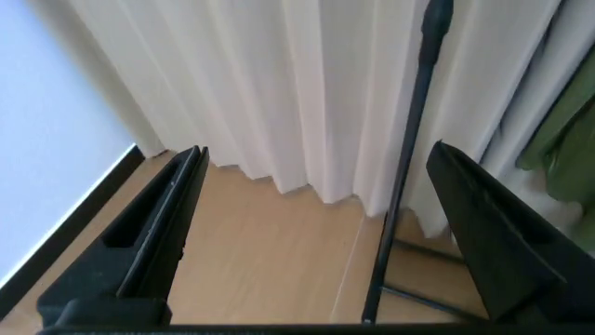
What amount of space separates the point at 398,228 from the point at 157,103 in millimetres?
1033

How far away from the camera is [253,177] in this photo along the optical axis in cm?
128.7

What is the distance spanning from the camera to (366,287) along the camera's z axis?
991 mm

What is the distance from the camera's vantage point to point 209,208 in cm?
127.4

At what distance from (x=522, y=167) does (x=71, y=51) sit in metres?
1.456

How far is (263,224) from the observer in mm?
1186

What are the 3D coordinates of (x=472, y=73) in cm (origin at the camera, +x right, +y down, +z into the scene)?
(38.1, -19.8, 63.3)

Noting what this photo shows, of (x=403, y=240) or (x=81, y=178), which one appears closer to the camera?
(x=403, y=240)

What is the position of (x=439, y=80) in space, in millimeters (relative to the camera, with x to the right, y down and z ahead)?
(334, -196, 684)

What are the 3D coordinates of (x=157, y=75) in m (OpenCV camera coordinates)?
(-0.466, -0.317, 1.052)

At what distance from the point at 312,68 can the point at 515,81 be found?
16.68 inches

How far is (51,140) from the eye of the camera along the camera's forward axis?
1189mm

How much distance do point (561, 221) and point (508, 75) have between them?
486mm

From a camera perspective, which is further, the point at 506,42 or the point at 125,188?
the point at 125,188

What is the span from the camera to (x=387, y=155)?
2.833 ft

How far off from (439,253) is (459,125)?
1.585ft

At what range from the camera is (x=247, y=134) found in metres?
1.094

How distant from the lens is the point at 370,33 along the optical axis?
2.183 ft

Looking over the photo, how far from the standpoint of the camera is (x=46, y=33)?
3.434 ft

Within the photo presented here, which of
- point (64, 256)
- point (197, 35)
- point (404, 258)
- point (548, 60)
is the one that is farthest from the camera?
point (64, 256)

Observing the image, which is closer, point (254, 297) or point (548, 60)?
point (548, 60)

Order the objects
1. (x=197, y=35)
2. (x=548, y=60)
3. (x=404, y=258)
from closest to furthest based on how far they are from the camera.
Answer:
(x=548, y=60), (x=197, y=35), (x=404, y=258)

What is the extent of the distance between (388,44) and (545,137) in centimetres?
38.7
